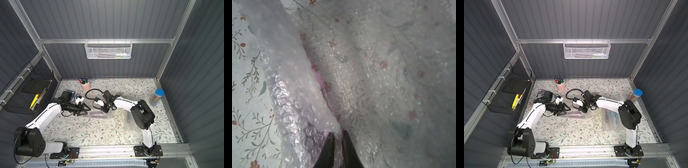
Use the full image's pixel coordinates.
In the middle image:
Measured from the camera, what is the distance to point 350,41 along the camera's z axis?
0.508ft

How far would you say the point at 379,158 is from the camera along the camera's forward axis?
137mm

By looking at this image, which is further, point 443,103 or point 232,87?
point 232,87

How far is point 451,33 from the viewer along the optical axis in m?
0.146

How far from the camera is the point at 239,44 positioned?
168 millimetres

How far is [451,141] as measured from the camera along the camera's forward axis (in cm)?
13.4

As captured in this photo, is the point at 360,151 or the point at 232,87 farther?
the point at 232,87

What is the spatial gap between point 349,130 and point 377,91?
0.068m

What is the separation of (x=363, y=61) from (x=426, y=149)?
0.462ft

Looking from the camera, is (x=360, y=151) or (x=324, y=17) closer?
(x=360, y=151)

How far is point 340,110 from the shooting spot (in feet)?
0.479

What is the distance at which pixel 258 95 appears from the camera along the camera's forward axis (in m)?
0.156

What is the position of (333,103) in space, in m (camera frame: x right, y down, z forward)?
(-0.017, 0.029, 0.147)

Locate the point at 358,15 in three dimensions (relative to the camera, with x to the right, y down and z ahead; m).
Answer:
(0.024, -0.107, 0.158)

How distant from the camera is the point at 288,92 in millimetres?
113

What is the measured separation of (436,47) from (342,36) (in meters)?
0.141
